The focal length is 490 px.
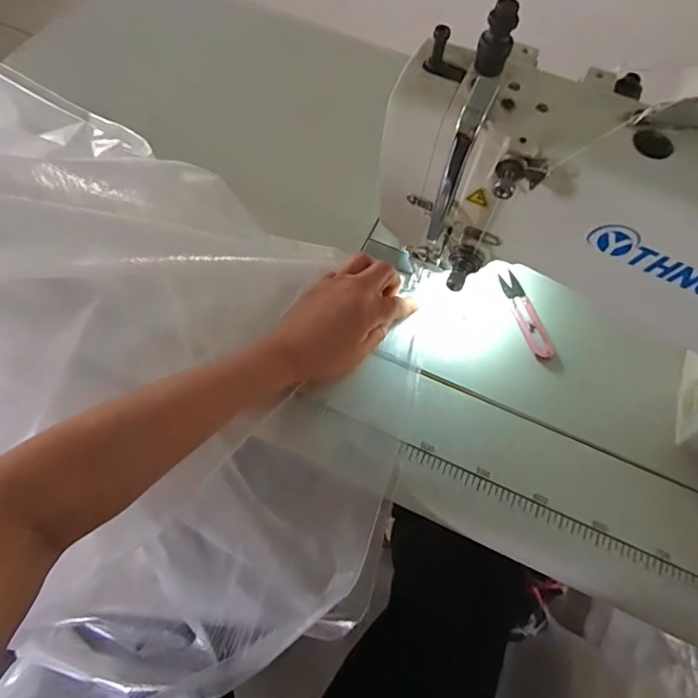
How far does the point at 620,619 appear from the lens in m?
0.884

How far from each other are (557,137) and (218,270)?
1.000 feet

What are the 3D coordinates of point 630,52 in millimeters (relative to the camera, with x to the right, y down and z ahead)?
(995, -1050, 1726)

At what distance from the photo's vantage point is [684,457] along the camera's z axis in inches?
16.79

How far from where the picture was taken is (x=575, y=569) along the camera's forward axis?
0.403 meters

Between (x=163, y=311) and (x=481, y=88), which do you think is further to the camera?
(x=163, y=311)

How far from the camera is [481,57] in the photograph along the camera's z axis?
289 mm

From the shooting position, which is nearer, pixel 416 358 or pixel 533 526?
pixel 533 526

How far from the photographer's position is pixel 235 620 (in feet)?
1.361

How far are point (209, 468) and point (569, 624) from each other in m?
0.855

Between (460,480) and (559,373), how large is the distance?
0.472ft

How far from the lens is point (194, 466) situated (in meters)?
0.402

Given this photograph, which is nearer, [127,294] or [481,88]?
[481,88]

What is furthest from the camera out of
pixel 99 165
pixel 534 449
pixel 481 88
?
pixel 534 449

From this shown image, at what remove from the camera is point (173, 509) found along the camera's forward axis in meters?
0.399

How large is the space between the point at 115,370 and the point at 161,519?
127 mm

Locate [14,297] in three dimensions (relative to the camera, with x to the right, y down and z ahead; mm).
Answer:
(-299, -46, 441)

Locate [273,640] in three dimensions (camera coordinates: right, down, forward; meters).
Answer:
(-0.060, 0.232, 0.396)

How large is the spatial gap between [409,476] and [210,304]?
0.237 meters

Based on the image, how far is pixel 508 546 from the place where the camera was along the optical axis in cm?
40.4

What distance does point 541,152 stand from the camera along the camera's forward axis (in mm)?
275

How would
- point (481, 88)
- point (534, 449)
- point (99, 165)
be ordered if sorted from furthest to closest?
1. point (534, 449)
2. point (99, 165)
3. point (481, 88)

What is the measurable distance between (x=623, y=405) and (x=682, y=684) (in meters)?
0.490
